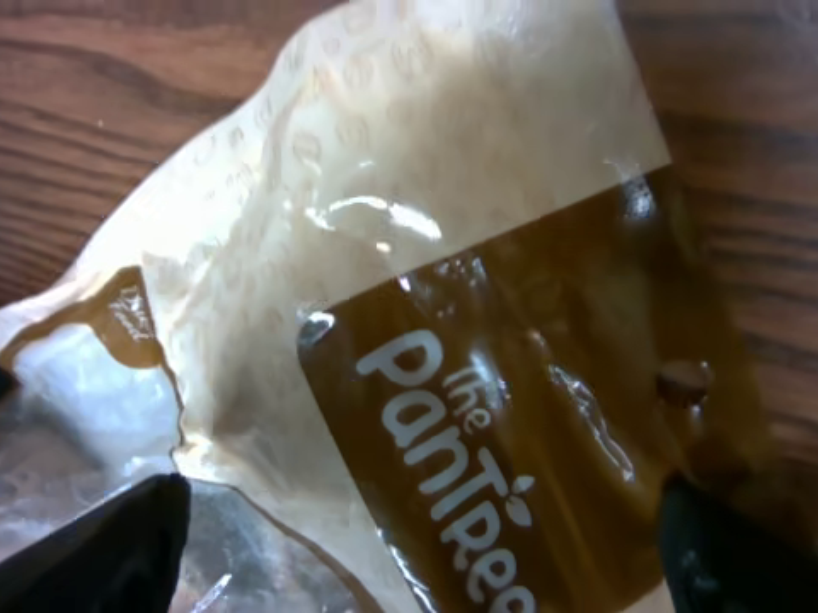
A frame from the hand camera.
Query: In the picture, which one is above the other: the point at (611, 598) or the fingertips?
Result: The fingertips.
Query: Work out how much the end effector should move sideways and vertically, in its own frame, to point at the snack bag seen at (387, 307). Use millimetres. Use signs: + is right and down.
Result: (-6, -34)
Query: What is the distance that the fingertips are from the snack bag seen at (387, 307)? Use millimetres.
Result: 35
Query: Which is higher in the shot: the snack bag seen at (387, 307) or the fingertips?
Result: The snack bag seen at (387, 307).
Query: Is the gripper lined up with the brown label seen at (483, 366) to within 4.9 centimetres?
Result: Yes.
